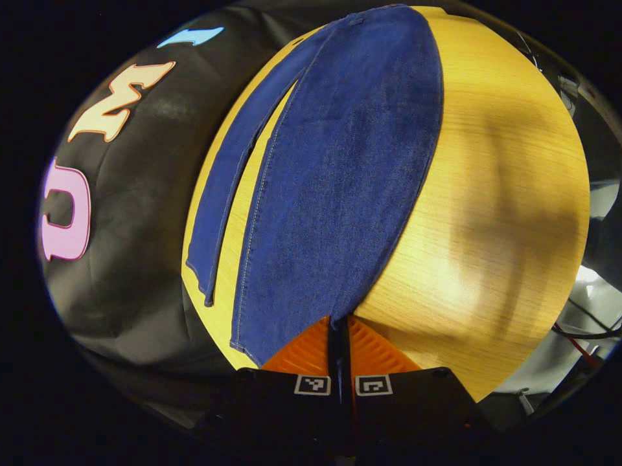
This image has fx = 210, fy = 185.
distance camera the wooden table located at (494,194)
[A] 0.02 metres [B] 0.08 metres [C] 0.05 metres [D] 0.04 metres
=> [B]
distance camera the spot at (217,375)
[A] 0.83 metres [B] 2.00 metres [C] 1.29 metres [D] 0.54 metres
=> [D]
distance camera the spot at (269,228)
[A] 0.22 metres [B] 0.13 metres [C] 0.36 metres [D] 0.59 metres
=> [A]
distance camera the spot at (241,200)
[A] 0.29 metres [B] 0.13 metres
=> [A]
distance camera the spot at (213,290)
[A] 0.16 metres [B] 0.04 metres [C] 0.34 metres [D] 0.08 metres
=> [C]
distance camera the spot at (286,281)
[A] 0.28 metres [B] 0.13 metres [C] 0.09 metres [D] 0.19 metres
=> [D]
Say the depth of the spot at (312,379).
[A] 0.04 metres [B] 0.07 metres [C] 0.02 metres
=> [B]
